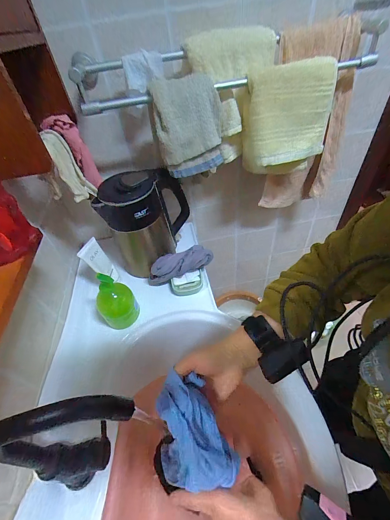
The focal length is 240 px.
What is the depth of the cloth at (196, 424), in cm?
32.9
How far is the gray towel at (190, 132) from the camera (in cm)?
49.6
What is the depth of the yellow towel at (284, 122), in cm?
52.9
